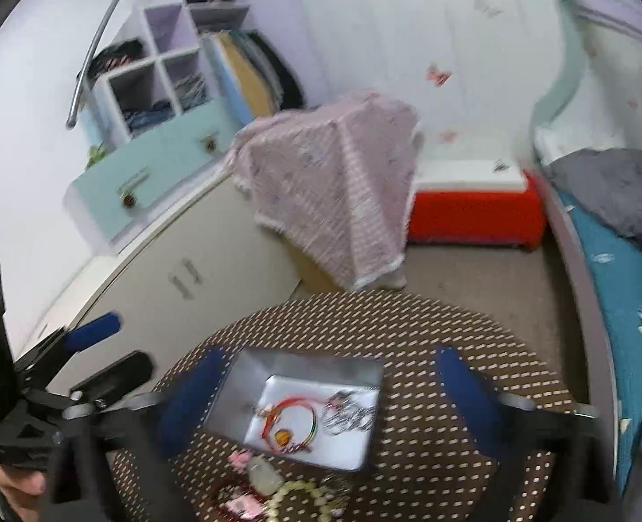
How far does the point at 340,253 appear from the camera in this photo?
3.529ft

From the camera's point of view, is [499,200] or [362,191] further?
[499,200]

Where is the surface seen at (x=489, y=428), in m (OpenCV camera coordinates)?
(0.051, 0.051, 0.061)

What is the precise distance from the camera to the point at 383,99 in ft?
3.47

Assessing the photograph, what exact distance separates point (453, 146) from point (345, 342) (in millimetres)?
1398

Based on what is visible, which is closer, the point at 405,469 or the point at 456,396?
the point at 456,396

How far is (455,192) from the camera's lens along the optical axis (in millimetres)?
1140

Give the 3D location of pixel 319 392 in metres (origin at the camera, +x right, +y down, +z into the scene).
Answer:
(-0.003, 0.136, 0.261)

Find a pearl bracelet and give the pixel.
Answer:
(299, 516)

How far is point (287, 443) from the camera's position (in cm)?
22.4

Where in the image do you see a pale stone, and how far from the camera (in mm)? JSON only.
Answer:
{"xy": [265, 471], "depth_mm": 200}

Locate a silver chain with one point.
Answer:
[346,414]

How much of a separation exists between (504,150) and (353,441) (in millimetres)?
1543

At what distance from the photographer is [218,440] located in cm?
24.5

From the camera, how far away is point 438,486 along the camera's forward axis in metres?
0.15

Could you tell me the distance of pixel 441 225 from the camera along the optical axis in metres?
1.26

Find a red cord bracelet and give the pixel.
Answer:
[291,419]

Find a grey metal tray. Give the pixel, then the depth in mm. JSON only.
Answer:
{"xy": [238, 388], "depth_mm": 243}

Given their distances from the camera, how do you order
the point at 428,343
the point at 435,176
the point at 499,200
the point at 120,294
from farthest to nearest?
the point at 435,176 > the point at 499,200 > the point at 120,294 > the point at 428,343

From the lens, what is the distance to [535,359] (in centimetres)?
19.9

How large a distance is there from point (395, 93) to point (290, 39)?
65.4cm

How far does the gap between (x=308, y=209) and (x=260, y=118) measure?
491 millimetres
